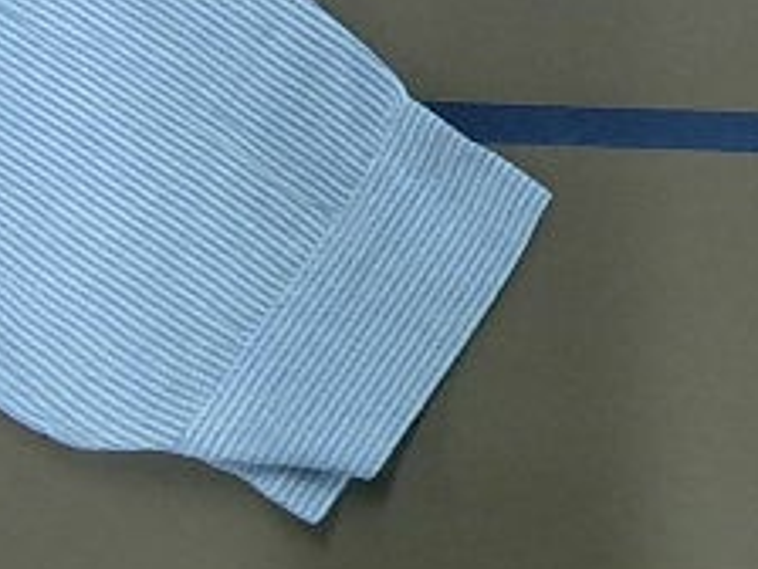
Report the longest visible dimension of the cuff. Use inches.
about 4 inches

Would you say the cuff is wider than 0.71 inches? Reply YES or NO.
YES

Report the depth value at the cuff. Use inches.
about 15 inches

